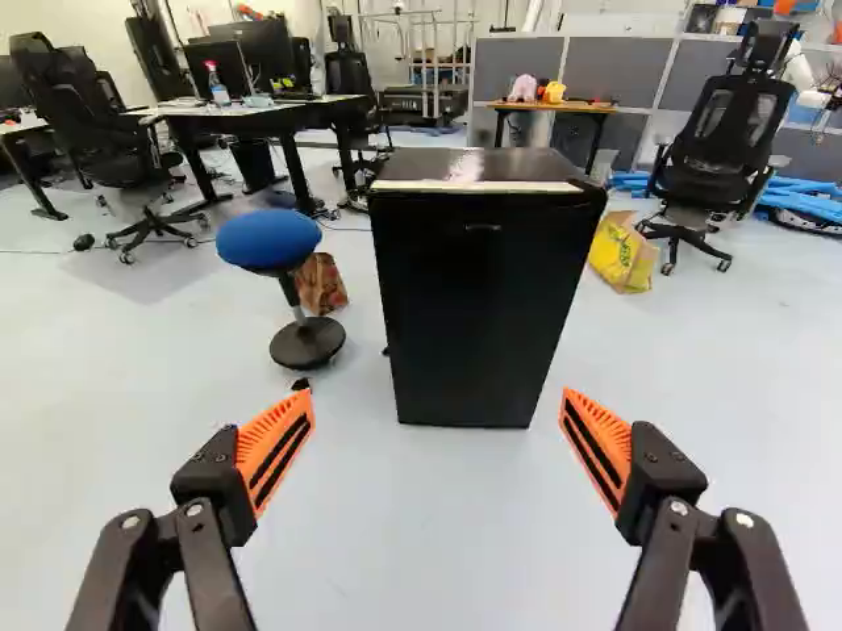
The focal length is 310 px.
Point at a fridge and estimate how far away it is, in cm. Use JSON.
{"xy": [480, 316], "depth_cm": 76.6}
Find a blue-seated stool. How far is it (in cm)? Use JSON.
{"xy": [267, 239], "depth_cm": 91.5}
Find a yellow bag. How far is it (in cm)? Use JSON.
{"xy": [621, 253], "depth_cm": 167.8}
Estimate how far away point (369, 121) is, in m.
2.780
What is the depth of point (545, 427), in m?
1.078
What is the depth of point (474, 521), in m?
0.861
